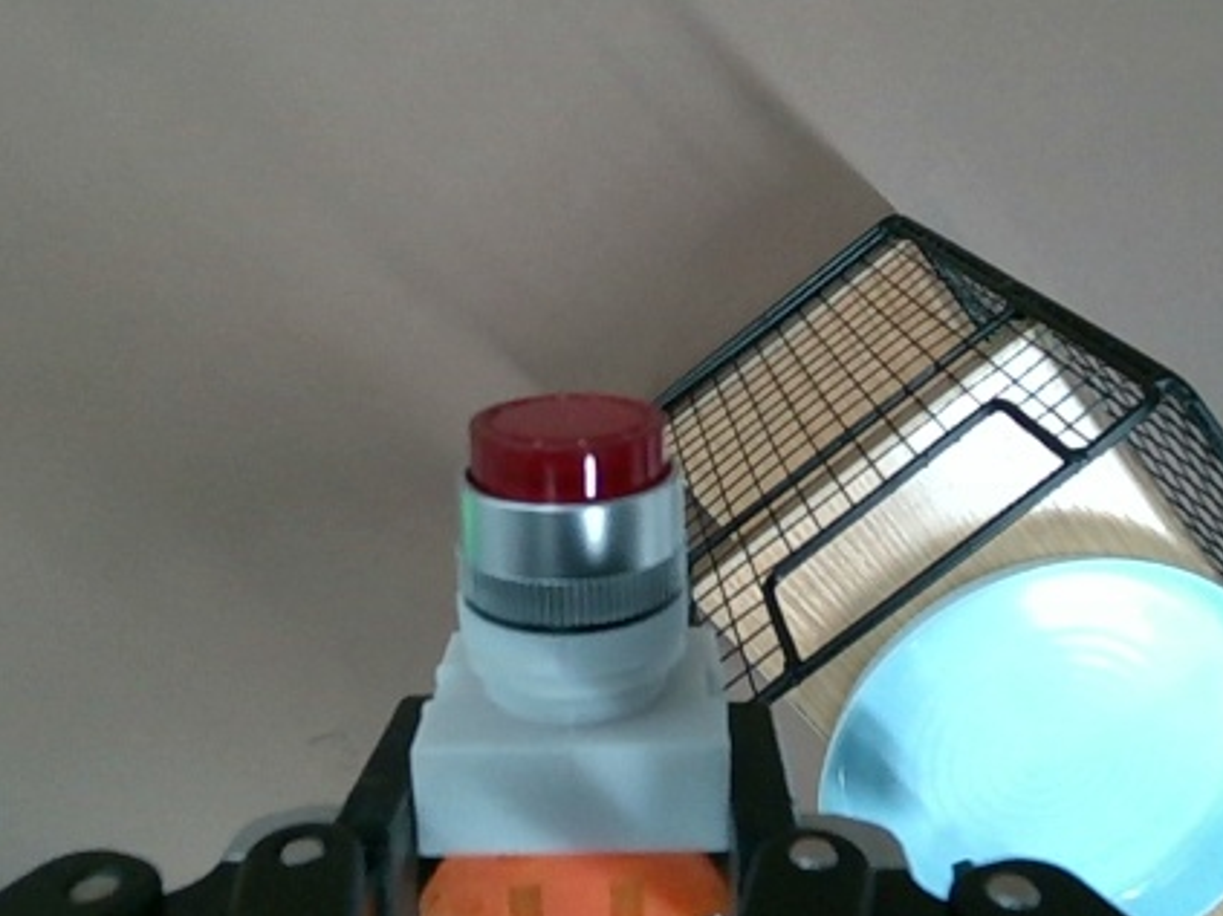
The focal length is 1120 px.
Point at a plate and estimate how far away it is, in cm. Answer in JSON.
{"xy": [1085, 715], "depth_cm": 42.3}
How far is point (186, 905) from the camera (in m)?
0.12
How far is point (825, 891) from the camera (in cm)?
11.0
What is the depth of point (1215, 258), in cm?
53.9
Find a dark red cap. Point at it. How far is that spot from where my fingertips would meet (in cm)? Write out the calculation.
Where the fingertips would meet: at (583, 802), depth ≈ 16.4 cm
Dark red cap: at (571, 446), depth ≈ 12.9 cm
Ahead = object depth - fingertip depth = 12.9 - 16.4 = -3.5 cm
Right of the fingertips ≈ 0.1 cm
Down from the fingertips ≈ -5.5 cm
Distance = sqrt(ahead^2 + right^2 + down^2) = sqrt((-3.5)^2 + 0.1^2 + (-5.5)^2) = 6.5 cm
